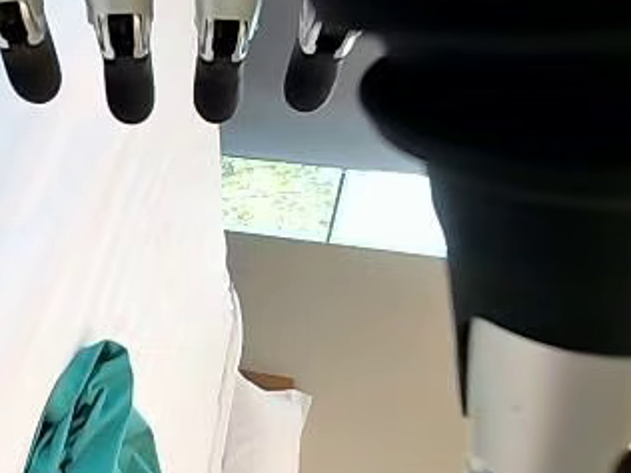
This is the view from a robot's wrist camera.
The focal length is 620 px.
**Determine whether point (30, 166) is located at a distance greater than 200 mm from the camera. Answer yes or no.**
yes

**Determine whether point (64, 438) is located at a distance greater than 240 mm from the camera. Answer yes or no.**
yes

**Determine whether point (464, 340) is located at a distance greater than 57 mm from the camera. Answer yes or no.**
yes

**Determine whether point (68, 114) is located at a distance greater than 300 mm from the camera. Answer yes or no.**
yes

**Determine whether point (326, 332) is located at a distance greater than 1600 mm from the camera. Answer yes or no.**
yes

